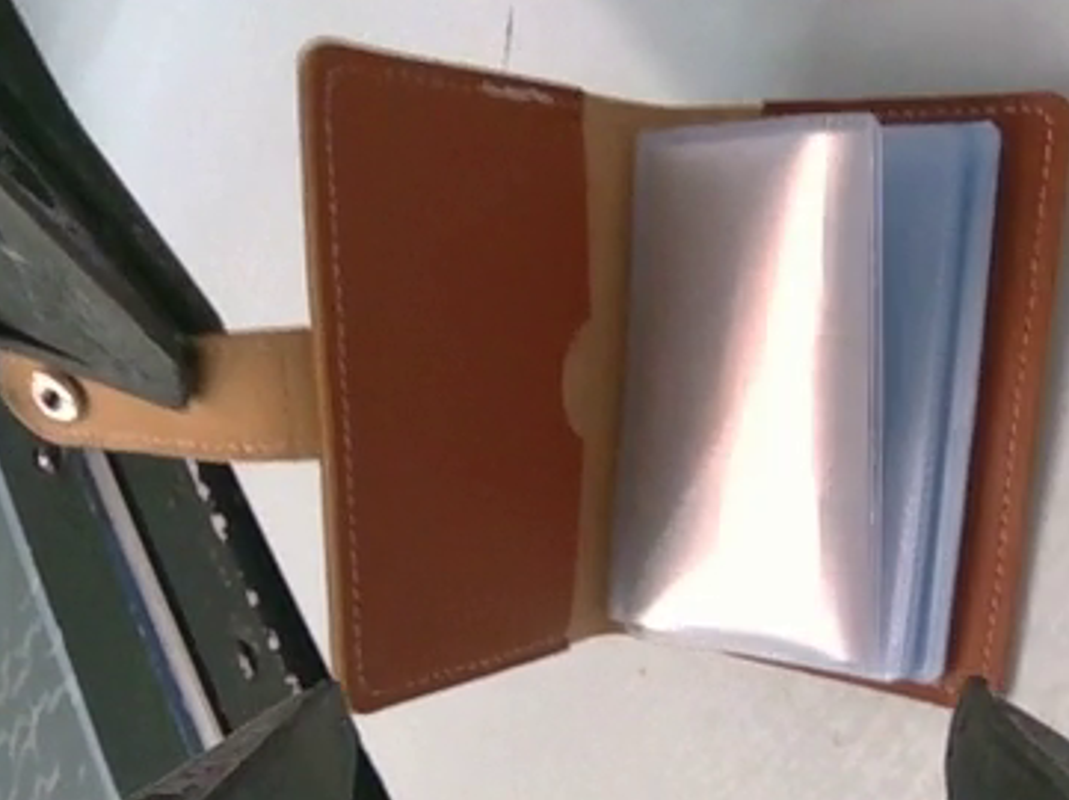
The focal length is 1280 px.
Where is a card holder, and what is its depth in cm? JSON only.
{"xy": [442, 386], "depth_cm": 20.3}
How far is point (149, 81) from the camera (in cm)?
43.9
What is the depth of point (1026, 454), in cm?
21.5
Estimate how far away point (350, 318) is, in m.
0.188
